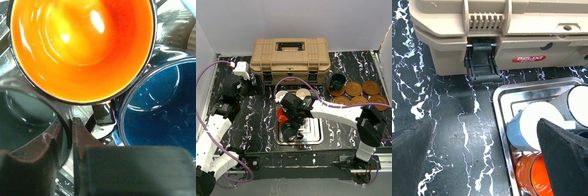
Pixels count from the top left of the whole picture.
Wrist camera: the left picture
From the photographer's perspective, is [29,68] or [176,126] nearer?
[29,68]

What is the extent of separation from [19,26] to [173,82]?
6.47 inches

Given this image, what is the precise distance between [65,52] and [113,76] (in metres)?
0.057

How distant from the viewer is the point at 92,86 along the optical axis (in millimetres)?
130

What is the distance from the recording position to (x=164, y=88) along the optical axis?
205mm

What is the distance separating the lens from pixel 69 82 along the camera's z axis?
13.2 cm

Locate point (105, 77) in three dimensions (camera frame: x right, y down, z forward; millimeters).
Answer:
(5, -16, 138)

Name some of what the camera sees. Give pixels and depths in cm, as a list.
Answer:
- orange cup (82, 45): 16.4 cm
- navy cup (184, 106): 18.6 cm

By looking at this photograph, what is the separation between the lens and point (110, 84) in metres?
0.125

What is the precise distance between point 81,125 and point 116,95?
0.100ft

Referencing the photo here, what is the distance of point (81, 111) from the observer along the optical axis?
8.62 inches

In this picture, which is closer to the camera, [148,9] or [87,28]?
[148,9]

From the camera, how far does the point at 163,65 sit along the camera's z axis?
11.4 centimetres

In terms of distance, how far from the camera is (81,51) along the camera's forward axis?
0.166 metres

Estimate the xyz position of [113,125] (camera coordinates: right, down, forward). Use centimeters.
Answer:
(1.2, 2.2, 14.4)

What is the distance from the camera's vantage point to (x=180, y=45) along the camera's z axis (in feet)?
0.641

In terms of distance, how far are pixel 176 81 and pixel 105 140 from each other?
110 millimetres

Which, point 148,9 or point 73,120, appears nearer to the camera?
point 148,9
